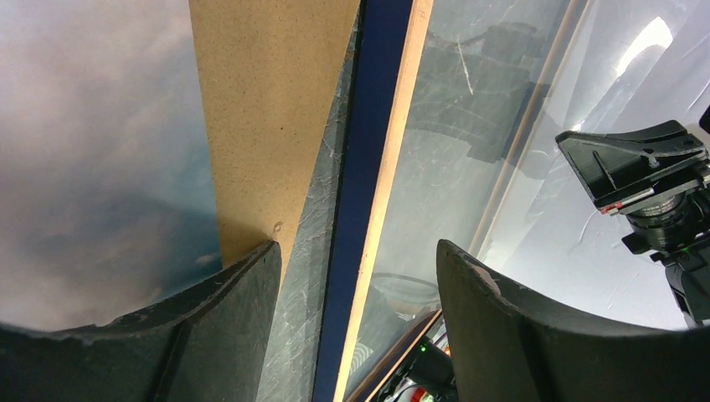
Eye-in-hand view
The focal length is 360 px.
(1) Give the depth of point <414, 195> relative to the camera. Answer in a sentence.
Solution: I'd estimate 26.5 centimetres.
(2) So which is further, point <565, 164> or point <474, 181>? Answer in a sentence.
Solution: Point <565, 164> is the farther one.
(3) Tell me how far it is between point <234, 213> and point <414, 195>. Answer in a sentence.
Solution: That's roughly 16.3 centimetres.
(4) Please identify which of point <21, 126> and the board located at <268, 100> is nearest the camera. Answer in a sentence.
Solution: Point <21, 126> is nearer.
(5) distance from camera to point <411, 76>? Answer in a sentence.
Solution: The camera is 14.5 centimetres from point <411, 76>.
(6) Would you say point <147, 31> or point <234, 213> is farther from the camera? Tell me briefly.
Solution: Point <234, 213>, I'd say.
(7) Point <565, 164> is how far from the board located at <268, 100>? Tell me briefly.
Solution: About 61.4 centimetres apart.
